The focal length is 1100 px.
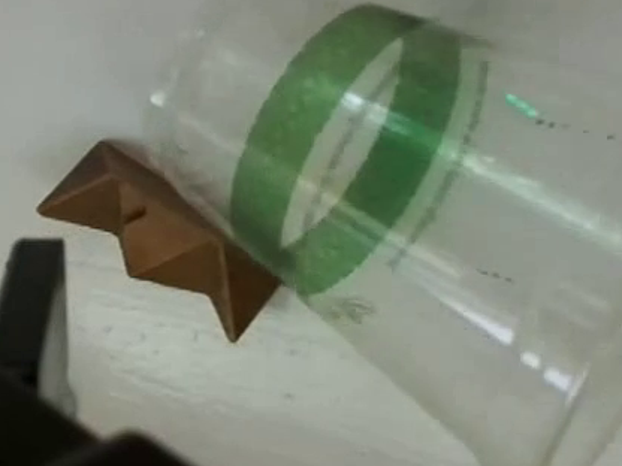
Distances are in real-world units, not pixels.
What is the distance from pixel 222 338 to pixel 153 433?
1.36 inches

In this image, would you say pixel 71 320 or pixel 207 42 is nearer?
pixel 207 42

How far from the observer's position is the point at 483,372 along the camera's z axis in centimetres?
27.2

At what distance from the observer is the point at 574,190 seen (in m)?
0.260

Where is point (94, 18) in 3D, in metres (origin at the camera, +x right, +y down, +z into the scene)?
(-0.058, -0.058, 0.288)

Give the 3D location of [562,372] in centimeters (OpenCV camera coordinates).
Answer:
(5.7, 3.2, 26.7)

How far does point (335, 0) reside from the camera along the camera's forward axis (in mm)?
268

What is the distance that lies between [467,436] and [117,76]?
0.127 m

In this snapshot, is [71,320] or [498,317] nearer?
[498,317]

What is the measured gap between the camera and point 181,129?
28.3 cm

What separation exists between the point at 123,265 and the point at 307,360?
0.056 meters

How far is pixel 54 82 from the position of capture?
0.294 metres

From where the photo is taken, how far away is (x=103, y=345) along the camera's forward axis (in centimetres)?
30.0

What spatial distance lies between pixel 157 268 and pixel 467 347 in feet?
0.253

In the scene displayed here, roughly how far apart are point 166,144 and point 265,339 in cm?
5.6

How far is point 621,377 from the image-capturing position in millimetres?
263

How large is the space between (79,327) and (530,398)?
0.390ft

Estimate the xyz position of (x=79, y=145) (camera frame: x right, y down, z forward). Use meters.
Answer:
(-0.063, -0.024, 0.295)

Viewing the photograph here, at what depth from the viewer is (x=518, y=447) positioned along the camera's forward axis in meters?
0.272

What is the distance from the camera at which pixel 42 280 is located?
0.457 feet
